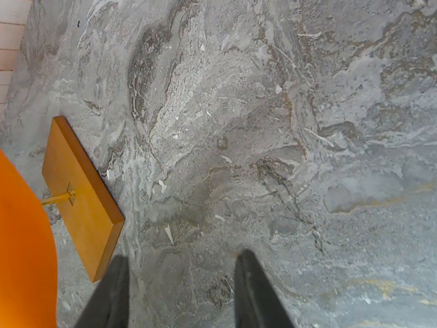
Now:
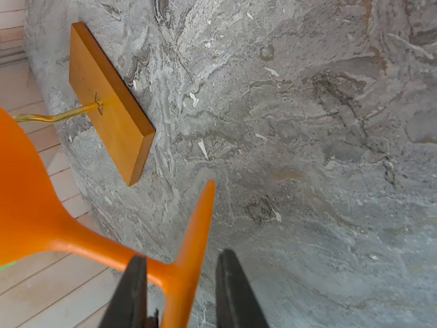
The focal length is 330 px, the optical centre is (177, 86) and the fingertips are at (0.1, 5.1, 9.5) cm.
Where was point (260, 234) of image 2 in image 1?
[221, 320]
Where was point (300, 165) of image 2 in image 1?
[251, 241]
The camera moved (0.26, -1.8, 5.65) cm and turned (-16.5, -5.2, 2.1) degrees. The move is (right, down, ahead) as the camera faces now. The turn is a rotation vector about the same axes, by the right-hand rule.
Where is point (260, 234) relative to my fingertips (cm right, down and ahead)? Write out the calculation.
Match in image 1: (221, 320)
Lens distortion: small, but non-square pixels can throw off triangulation
Estimated depth ≈ 30.6 cm
Right of the camera ≈ 7.8 cm
Down from the camera ≈ 12.9 cm
Offset = (right, down, depth) − fingertips = (7.8, 12.9, 30.6) − (0.1, 5.1, 9.5) = (7.7, 7.8, 21.1) cm
Is that point where the fingertips would close? no
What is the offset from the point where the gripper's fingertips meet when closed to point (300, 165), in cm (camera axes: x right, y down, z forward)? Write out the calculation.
Match in image 1: (251, 241)
Lens distortion: small, but non-square pixels can throw off triangulation
Estimated depth ≈ 24.8 cm
Right of the camera ≈ 9.3 cm
Down from the camera ≈ 5.6 cm
Offset = (right, down, depth) − fingertips = (9.3, 5.6, 24.8) − (0.1, 5.1, 9.5) = (9.2, 0.5, 15.3) cm
Is that point where the fingertips would close? no
